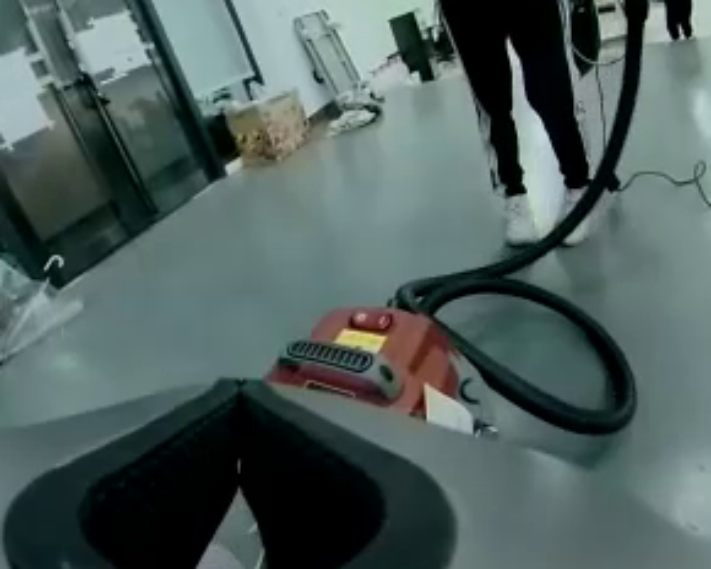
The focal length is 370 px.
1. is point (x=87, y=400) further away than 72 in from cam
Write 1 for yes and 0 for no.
0
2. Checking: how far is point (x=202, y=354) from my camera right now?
The camera is 116.3 cm from point (x=202, y=354).
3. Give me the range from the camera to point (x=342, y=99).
Around 334.5 cm.
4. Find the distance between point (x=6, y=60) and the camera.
Close to 124.3 cm.
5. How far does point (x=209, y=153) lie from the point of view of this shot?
Looks like 266.6 cm.
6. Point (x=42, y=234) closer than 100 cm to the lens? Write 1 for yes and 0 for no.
0
